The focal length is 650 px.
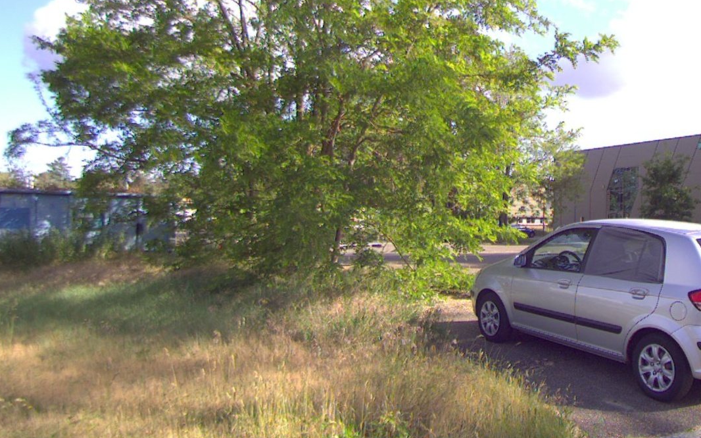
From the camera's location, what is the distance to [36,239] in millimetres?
14140

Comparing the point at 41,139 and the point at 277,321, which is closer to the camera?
the point at 277,321

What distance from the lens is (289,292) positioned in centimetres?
892

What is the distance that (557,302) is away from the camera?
20.6ft

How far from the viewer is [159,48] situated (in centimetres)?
1037

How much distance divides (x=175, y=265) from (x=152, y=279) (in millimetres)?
1915

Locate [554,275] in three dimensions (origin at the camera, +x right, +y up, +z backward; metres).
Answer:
(2.07, -0.56, -6.36)

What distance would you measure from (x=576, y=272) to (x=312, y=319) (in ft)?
10.7

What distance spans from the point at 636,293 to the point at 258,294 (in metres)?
5.08

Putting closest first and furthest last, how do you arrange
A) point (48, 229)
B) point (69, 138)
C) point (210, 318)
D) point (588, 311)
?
point (588, 311)
point (210, 318)
point (69, 138)
point (48, 229)

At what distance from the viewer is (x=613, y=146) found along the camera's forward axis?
70149 millimetres

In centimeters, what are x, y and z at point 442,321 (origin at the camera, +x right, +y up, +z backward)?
(120, -127, -823)

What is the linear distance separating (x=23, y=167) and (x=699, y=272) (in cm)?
1779

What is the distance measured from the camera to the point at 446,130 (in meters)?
8.99

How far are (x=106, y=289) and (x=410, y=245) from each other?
428cm

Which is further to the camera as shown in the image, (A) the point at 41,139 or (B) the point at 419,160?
(A) the point at 41,139

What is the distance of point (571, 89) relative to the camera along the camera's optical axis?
37.6ft

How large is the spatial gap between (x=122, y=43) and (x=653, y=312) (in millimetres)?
8956

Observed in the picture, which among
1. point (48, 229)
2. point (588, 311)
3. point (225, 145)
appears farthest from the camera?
point (48, 229)

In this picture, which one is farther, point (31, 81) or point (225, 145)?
point (31, 81)

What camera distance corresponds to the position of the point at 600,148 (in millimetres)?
72320

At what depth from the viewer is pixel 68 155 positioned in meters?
12.4

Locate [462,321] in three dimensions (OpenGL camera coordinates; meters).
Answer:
(1.48, -1.29, -8.41)
